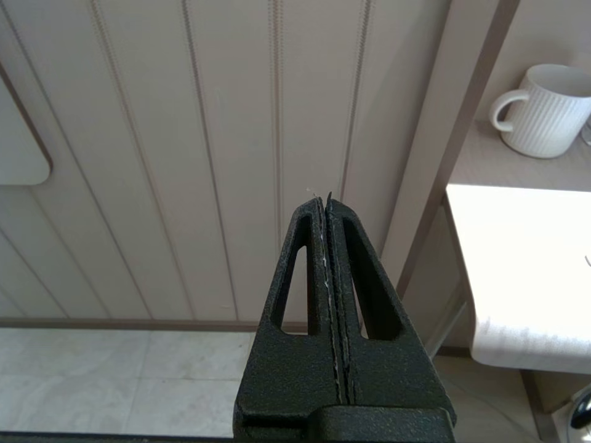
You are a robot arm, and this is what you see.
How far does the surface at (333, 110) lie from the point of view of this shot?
24.9 in.
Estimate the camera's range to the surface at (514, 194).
19.6 in.
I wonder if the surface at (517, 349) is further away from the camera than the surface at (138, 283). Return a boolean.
False
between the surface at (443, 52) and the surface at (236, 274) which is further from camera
The surface at (236, 274).
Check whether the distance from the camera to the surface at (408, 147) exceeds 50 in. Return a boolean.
False
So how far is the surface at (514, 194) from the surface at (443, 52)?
7.8 in.
